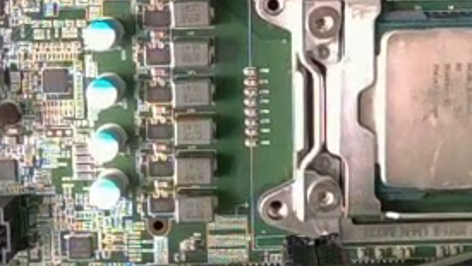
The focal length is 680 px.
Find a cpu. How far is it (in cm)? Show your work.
Position in the image: (452, 107)
Edges: (449, 28), (449, 189)
Apparent size = 189 - 28 = 161 px
Real size ≈ 4.3 cm
Depth = focal length · real size / apparent size = 680 · 4.3 / 161 = 18.2 cm
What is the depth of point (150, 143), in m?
0.19
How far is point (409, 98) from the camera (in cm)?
18.0
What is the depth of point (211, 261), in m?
0.19
